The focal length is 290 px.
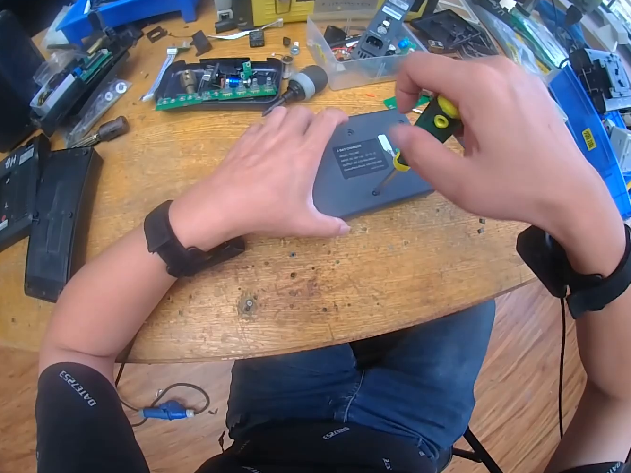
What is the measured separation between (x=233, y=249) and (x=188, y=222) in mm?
66

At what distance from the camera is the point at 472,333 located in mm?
503

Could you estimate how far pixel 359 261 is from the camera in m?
0.31

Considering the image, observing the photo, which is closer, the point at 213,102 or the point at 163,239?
the point at 163,239

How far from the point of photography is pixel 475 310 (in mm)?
528

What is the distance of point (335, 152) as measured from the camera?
0.986 ft

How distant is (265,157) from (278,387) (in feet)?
1.17

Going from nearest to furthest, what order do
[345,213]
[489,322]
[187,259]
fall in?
[187,259] < [345,213] < [489,322]

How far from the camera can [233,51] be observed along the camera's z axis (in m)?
0.36

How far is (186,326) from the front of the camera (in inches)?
10.80

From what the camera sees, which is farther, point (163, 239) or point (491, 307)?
point (491, 307)

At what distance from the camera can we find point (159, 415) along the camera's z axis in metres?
0.77

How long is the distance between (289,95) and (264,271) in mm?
208

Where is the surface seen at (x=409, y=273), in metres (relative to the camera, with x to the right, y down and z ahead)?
(0.103, 0.041, 0.309)

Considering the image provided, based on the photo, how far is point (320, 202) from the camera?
293mm

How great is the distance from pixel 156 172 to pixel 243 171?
0.522 ft

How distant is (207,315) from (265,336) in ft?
0.21

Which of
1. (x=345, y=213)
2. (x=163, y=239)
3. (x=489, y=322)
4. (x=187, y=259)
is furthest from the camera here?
(x=489, y=322)

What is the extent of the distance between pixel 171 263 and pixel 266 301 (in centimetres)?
11.2

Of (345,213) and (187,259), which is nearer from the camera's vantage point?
(187,259)

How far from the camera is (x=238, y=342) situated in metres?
0.28

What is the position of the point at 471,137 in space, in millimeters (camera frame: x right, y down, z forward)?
(78, -48, 124)

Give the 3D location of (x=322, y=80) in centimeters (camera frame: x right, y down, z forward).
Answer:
(0.8, -19.3, 32.6)
